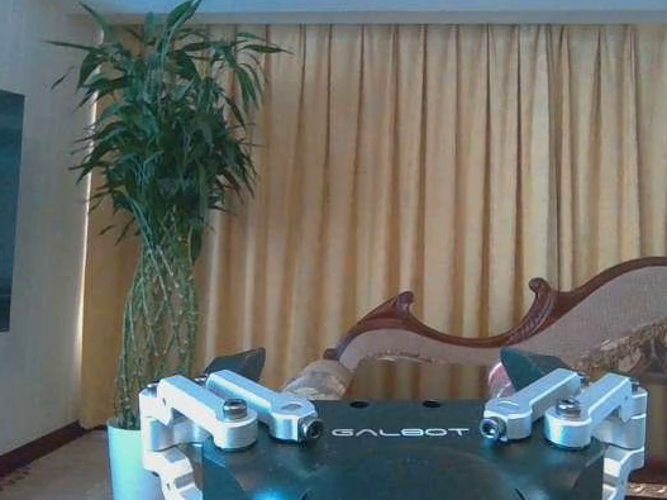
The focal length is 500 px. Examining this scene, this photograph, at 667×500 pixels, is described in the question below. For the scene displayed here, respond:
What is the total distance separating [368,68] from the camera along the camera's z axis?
2718 mm

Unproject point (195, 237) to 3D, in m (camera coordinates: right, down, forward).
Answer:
(-0.610, -0.057, 2.246)

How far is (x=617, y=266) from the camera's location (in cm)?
202.7

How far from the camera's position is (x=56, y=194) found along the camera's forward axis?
2.601m

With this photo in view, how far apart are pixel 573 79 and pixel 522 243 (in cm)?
94.1

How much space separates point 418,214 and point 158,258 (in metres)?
1.321

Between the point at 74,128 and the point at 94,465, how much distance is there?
1.713 meters

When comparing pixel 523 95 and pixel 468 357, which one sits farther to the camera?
pixel 523 95

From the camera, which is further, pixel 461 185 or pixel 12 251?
pixel 461 185

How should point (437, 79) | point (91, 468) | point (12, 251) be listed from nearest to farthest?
point (12, 251), point (91, 468), point (437, 79)

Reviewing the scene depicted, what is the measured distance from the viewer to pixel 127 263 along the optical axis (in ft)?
9.492

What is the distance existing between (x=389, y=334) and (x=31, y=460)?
1.846 meters

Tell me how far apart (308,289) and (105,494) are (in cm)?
129.5

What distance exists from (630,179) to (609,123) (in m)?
0.322

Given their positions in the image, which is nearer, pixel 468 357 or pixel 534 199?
pixel 468 357

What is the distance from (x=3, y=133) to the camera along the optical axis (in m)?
1.999

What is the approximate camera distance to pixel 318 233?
8.932ft

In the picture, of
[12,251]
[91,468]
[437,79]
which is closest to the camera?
[12,251]

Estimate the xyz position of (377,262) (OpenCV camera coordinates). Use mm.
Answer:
(239, 66, 2651)

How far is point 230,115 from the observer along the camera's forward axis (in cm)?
270.8

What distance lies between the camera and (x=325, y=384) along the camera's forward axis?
1666mm

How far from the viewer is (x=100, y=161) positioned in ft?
6.997

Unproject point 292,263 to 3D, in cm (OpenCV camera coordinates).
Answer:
(-21.8, 7.5, 274.8)
